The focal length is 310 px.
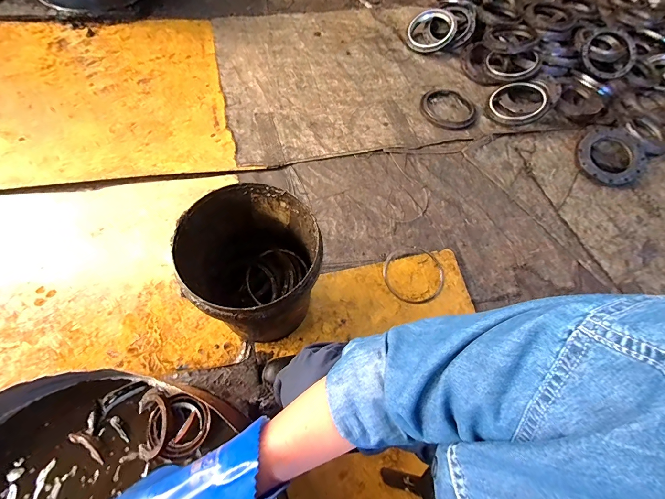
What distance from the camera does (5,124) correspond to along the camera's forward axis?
1.060 m

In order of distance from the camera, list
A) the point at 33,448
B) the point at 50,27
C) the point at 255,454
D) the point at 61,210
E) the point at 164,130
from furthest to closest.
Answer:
1. the point at 50,27
2. the point at 164,130
3. the point at 61,210
4. the point at 33,448
5. the point at 255,454

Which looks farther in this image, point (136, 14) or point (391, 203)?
point (136, 14)

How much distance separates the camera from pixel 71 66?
3.935 ft

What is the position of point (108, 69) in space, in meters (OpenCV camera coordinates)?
(-0.859, -0.689, 1.202)

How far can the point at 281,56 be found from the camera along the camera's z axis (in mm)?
1293

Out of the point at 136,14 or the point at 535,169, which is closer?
the point at 535,169

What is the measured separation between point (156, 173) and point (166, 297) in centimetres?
41.5

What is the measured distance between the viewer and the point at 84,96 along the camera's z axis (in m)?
1.142

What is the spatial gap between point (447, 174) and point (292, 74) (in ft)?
2.390

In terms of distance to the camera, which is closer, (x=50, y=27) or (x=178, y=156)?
(x=178, y=156)

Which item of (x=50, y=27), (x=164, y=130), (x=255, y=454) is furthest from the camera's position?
(x=50, y=27)

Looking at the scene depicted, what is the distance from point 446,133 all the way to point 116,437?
1.228 meters

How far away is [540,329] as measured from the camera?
0.611 feet

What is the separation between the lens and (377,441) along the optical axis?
0.307 m

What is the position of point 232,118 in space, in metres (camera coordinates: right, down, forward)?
(-0.361, -0.476, 1.139)

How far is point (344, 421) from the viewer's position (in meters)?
0.306

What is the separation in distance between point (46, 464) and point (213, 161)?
0.848 meters

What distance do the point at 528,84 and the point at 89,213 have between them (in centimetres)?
153.3

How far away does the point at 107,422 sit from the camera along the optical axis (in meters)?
0.460

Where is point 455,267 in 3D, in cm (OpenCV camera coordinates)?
(37.1, 5.4, 94.9)

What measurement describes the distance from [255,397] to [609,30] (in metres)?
1.738

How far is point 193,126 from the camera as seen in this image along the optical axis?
1109 millimetres
